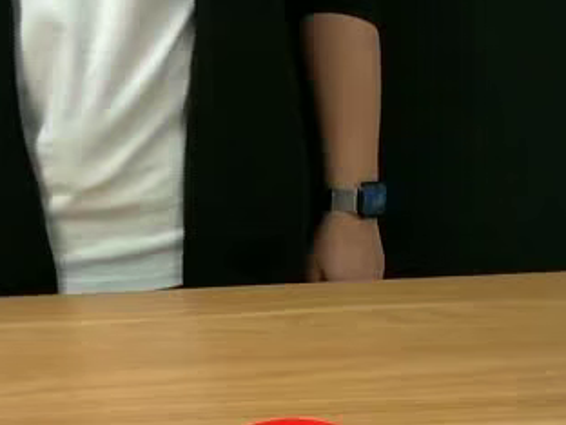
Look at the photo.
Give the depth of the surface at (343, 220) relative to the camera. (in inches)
27.2in

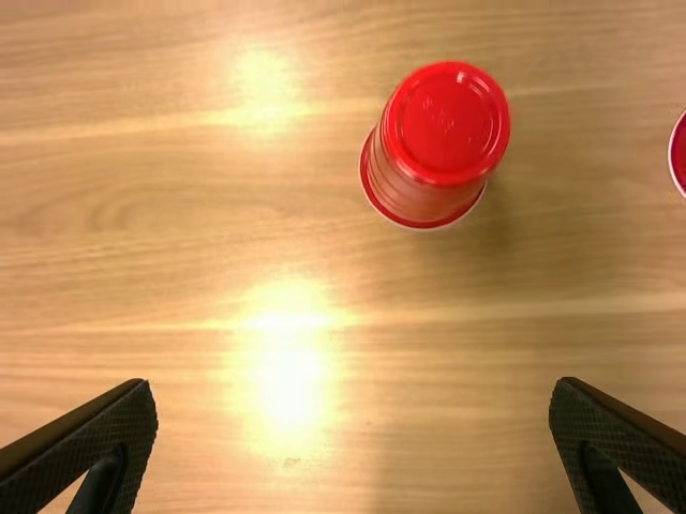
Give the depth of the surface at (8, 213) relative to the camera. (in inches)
13.4in

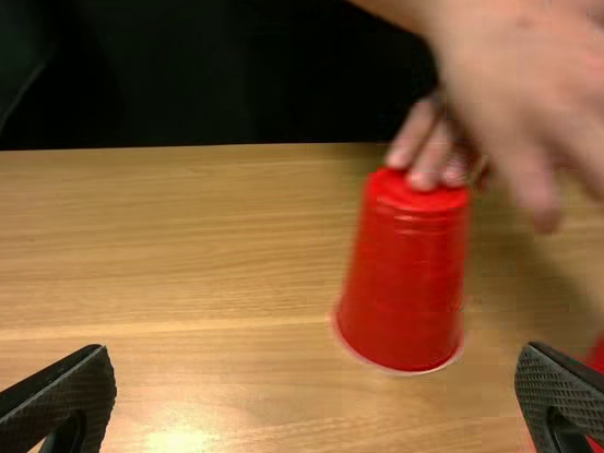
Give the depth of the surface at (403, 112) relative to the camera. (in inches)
24.3in

